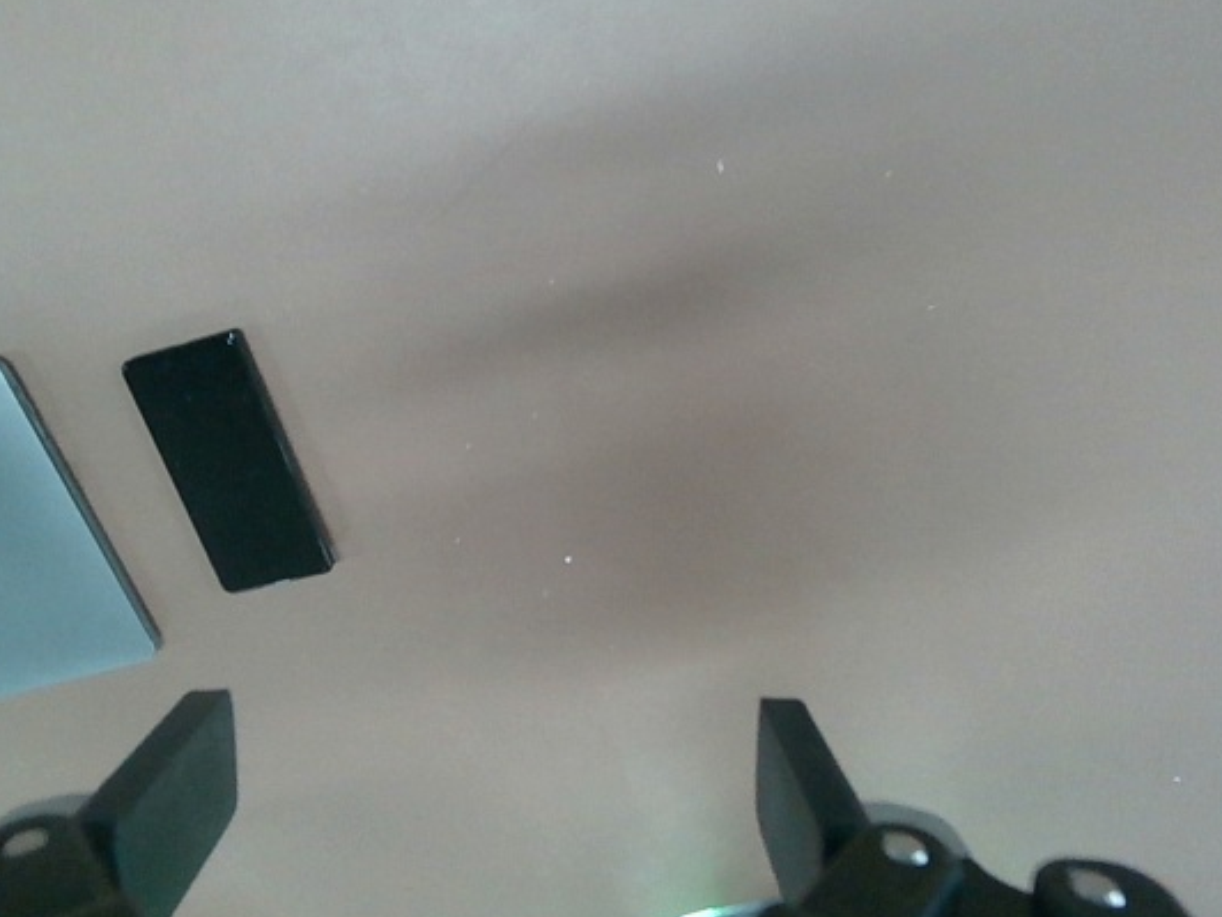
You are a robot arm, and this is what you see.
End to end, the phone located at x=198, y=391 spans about 157mm.
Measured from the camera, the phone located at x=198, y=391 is 511mm away.
